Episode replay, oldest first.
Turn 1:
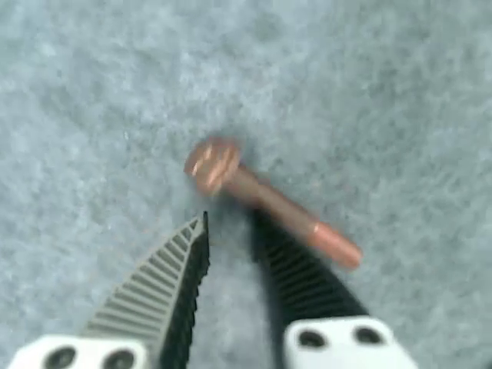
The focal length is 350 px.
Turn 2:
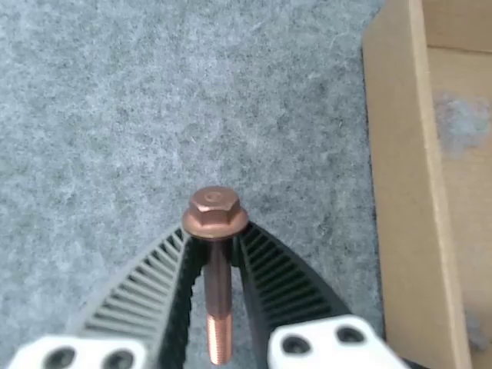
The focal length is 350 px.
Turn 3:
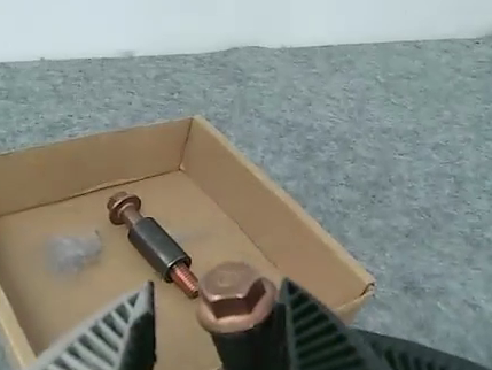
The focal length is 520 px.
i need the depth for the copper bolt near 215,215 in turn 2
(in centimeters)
10.8 cm
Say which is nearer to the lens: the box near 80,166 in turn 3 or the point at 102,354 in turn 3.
the point at 102,354 in turn 3
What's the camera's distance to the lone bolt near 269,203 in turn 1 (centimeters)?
12.7 cm
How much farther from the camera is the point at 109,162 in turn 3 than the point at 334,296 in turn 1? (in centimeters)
19.3 cm
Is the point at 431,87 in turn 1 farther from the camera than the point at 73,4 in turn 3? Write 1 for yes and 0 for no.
0
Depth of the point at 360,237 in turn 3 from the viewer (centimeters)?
29.7 cm
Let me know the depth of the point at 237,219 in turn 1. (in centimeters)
13.6 cm
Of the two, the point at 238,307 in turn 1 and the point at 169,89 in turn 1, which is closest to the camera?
the point at 169,89 in turn 1
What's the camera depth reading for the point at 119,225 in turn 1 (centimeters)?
13.8 cm
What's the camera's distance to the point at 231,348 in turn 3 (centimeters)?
9.9 cm
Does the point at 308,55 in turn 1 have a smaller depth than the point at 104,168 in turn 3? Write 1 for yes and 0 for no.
1
